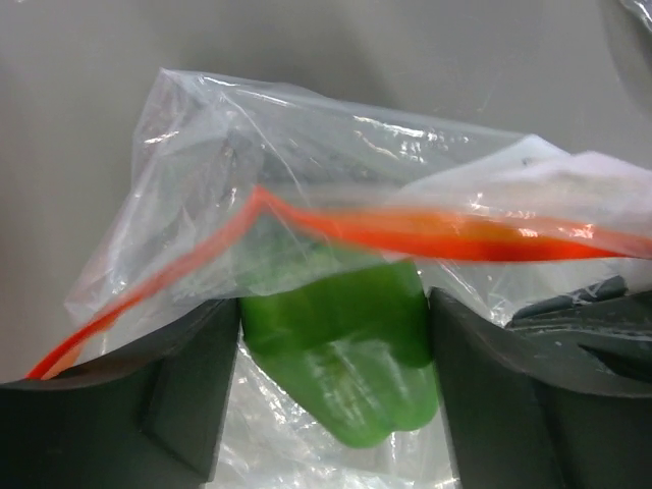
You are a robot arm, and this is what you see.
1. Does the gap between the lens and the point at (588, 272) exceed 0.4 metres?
No.
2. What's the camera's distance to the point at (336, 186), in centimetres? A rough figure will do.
19 centimetres.
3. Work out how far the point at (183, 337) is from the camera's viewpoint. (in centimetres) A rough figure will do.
10 centimetres.
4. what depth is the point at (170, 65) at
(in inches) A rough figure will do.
7 inches.
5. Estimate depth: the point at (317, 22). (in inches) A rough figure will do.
7 inches.
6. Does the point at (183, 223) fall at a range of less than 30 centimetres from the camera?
Yes.
